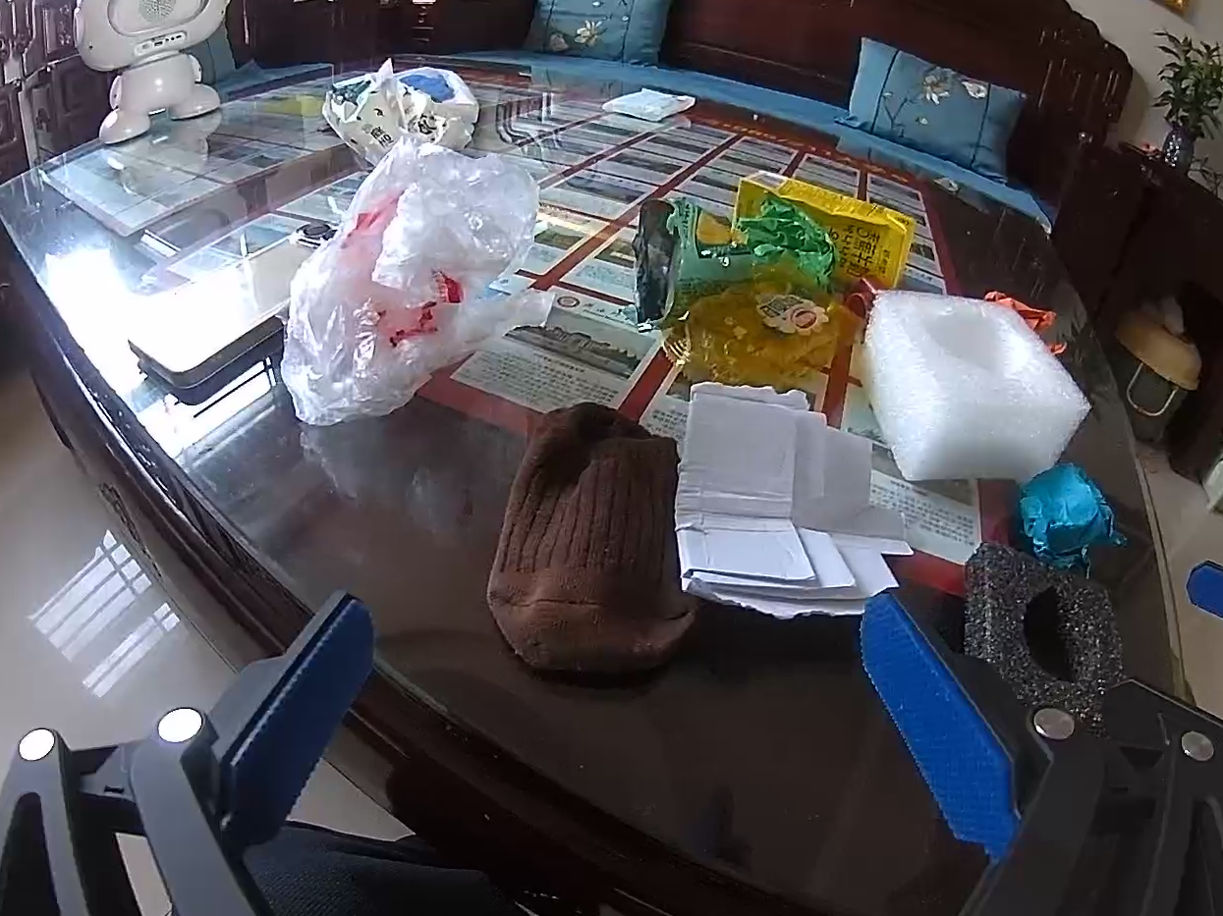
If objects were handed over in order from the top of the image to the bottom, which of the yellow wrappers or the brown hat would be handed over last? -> The brown hat
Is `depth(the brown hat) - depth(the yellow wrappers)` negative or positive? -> Negative
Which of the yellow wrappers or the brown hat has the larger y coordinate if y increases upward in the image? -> The yellow wrappers
